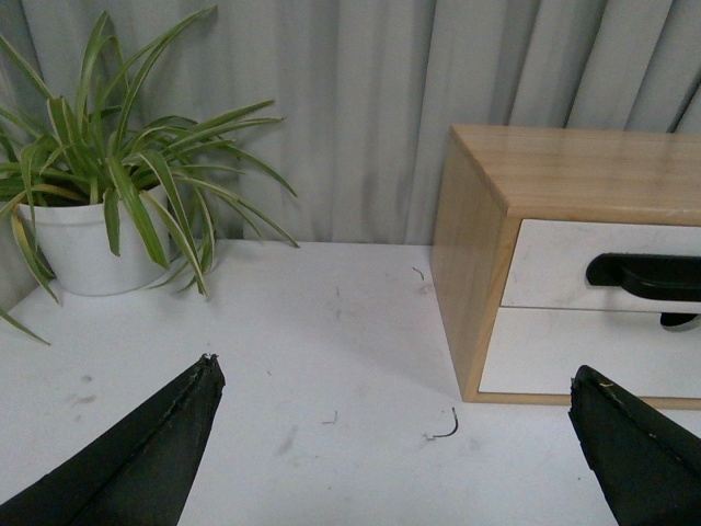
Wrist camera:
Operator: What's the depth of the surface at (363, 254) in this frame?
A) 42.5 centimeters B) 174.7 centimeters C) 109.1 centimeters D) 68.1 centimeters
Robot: D
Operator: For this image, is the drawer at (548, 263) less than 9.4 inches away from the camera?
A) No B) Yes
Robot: A
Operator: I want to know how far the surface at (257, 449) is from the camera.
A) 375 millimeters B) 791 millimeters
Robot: A
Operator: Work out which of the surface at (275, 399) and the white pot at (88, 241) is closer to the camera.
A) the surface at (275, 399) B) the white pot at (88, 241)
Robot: A
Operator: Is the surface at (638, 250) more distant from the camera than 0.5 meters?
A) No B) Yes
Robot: A
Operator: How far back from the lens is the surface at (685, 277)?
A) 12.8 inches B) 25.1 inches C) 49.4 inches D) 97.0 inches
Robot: A
